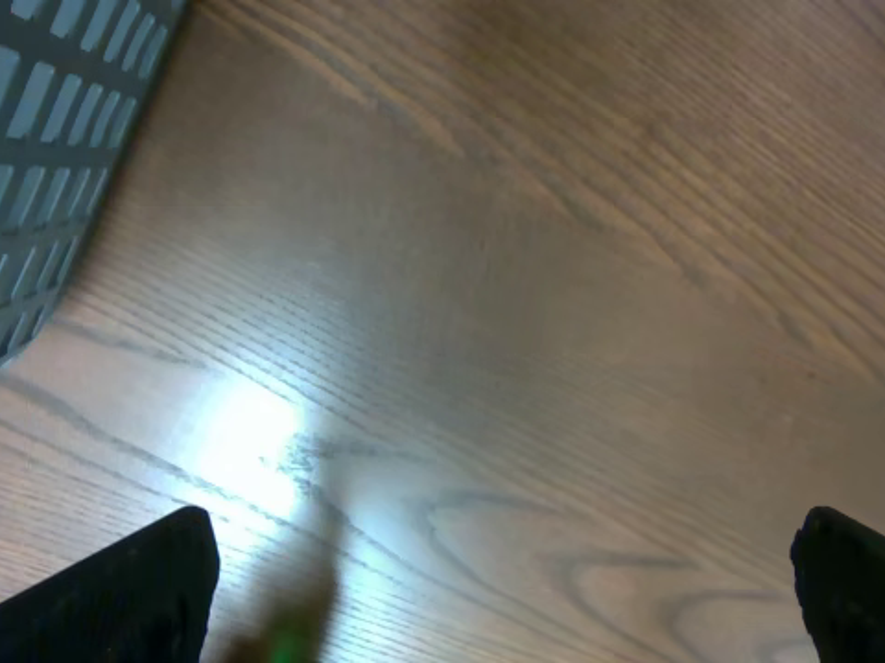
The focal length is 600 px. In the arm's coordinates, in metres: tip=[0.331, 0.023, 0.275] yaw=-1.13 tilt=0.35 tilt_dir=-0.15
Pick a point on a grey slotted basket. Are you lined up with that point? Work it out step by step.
Grey slotted basket: pixel (30, 70)
Spot straight below the gripper: (407, 309)
Error right in the image ≈ -0.126 m
Error up in the image ≈ 0.099 m
Image right, in the arm's axes = (cos(yaw), sin(yaw)) = (cos(-1.13), sin(-1.13)) = (0.427, -0.904)
Image up, in the arm's axes = (-sin(yaw), cos(yaw)) = (0.904, 0.427)
Move = error right × image right + error up × image up = -0.126 × (0.427, -0.904) + 0.099 × (0.904, 0.427) = (0.036, 0.156) m
Goal = tip + move = (0.331, 0.023) + (0.036, 0.156) = (0.367, 0.179) m
Distance to move = √(0.036² + 0.156²) = 0.160 m
Lined up (within 0.02 m)? 0.160 ≥ 0.02, so no
